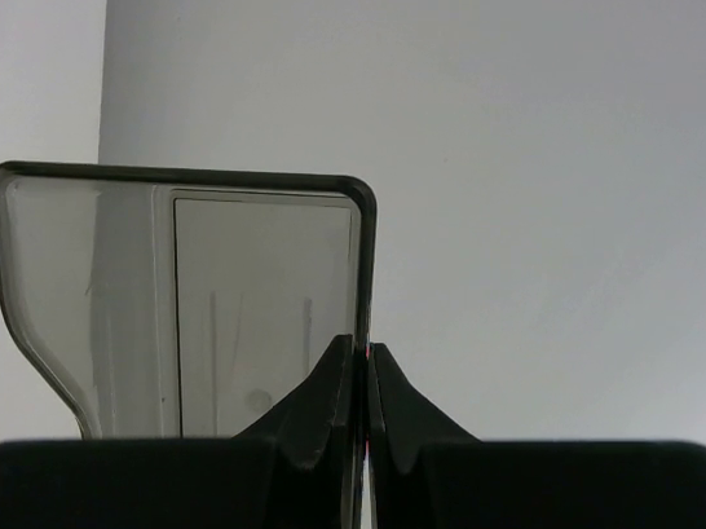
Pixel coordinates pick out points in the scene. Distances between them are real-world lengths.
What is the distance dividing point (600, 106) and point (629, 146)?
4.9 centimetres

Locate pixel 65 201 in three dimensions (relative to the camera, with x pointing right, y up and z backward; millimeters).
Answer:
(-85, 19, -152)

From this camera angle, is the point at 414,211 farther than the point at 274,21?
Yes

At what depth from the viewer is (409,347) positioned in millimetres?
546

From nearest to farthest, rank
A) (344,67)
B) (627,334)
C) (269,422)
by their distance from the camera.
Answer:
(269,422) < (344,67) < (627,334)

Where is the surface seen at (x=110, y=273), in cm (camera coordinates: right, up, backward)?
(-7.6, -0.3, -16.2)

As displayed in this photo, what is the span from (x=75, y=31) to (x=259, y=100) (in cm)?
16.9

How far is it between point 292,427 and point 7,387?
29.3 cm

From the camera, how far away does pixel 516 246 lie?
510mm

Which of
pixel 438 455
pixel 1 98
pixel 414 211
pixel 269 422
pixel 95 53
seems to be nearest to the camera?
pixel 438 455

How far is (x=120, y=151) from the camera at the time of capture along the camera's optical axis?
0.46 meters

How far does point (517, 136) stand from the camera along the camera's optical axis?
476 millimetres

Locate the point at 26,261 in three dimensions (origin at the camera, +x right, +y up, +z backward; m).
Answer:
(-0.101, 0.001, -0.158)

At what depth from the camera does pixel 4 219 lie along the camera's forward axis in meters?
0.15

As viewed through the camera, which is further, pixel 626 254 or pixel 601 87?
pixel 626 254

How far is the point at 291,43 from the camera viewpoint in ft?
1.38

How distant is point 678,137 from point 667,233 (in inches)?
3.72

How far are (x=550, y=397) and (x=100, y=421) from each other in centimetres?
52.1

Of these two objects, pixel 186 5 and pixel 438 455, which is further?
pixel 186 5

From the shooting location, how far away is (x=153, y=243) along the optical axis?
0.16 metres

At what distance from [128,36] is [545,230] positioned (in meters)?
0.41

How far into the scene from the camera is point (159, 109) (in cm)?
44.0

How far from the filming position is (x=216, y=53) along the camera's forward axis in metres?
0.42
